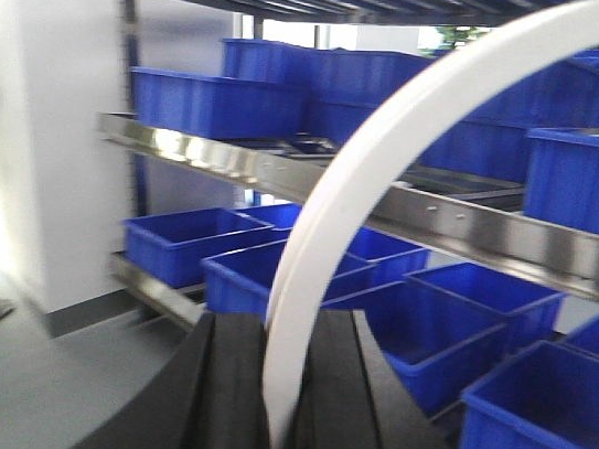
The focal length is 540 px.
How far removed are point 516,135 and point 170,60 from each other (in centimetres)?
149.3

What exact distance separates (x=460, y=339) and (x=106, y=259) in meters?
1.377

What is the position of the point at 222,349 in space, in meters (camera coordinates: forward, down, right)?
(0.097, 0.022, -0.014)

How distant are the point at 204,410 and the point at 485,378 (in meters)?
1.221

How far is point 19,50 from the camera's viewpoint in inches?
68.40

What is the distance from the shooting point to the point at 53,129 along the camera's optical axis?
1879 millimetres

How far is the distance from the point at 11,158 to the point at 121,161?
1.343 ft

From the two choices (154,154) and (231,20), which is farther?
(231,20)

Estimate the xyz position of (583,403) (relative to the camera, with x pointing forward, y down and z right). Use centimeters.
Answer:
(142.1, 43.9, 69.7)

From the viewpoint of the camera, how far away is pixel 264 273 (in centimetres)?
184.4

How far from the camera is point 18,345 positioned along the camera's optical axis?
7.047 feet

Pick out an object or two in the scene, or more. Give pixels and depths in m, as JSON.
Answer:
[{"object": "white pipe", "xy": [312, 223], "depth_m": 0.093}]

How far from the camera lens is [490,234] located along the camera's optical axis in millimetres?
922

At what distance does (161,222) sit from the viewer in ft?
6.717

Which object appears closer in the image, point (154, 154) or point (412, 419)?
point (412, 419)

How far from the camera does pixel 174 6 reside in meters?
2.050

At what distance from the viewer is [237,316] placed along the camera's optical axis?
0.345 feet

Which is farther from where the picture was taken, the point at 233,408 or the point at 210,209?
the point at 210,209
